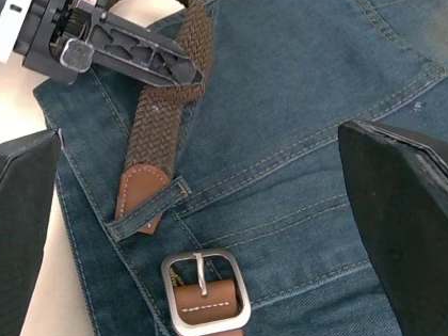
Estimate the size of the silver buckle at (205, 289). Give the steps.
Real size ≈ 3.9 cm
Edges: (198, 252), (215, 333)
Size in pixels = sqrt((215 - 198)^2 + (333 - 252)^2) = 83 px
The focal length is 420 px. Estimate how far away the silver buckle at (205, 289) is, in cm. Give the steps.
Depth = focal length * real size / size in pixels = 420 * 3.9 / 83 = 19.7 cm
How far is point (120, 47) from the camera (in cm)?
22.8
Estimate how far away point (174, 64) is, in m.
0.247
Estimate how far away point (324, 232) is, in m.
0.233
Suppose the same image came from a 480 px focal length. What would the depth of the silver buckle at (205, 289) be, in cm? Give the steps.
Depth = focal length * real size / size in pixels = 480 * 3.9 / 83 = 22.6 cm
